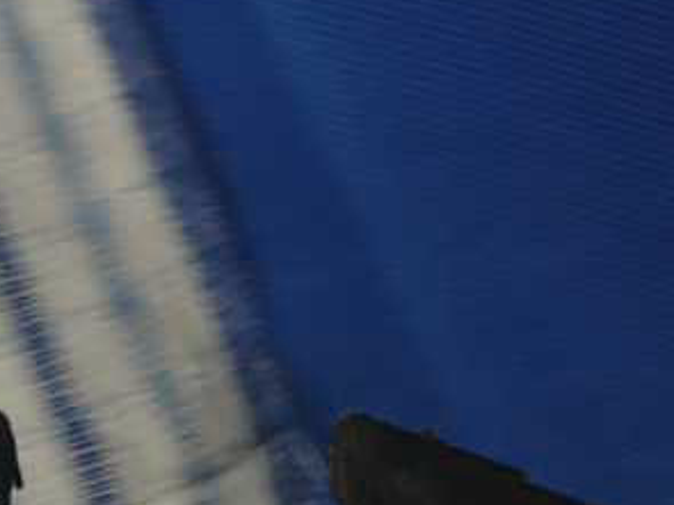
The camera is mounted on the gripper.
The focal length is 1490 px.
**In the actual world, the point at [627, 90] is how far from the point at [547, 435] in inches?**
2.1 inches.

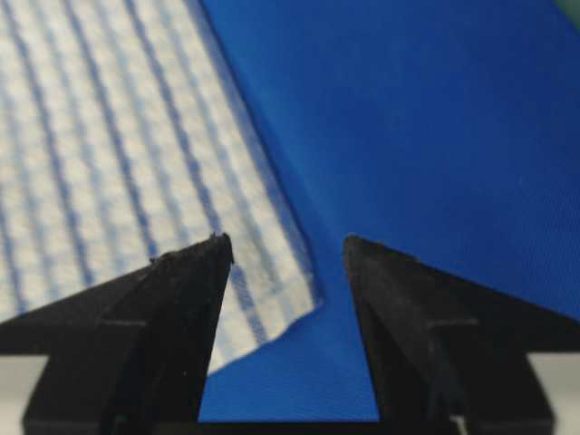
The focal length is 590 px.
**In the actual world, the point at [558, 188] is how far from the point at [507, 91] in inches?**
2.1 inches.

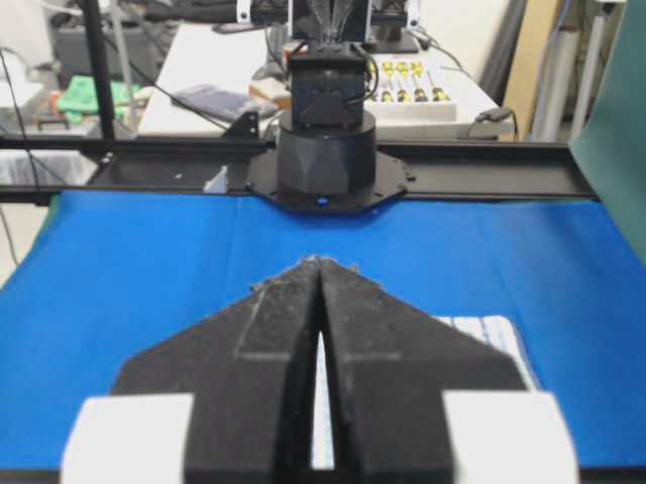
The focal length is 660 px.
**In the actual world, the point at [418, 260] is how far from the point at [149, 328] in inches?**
11.2 inches.

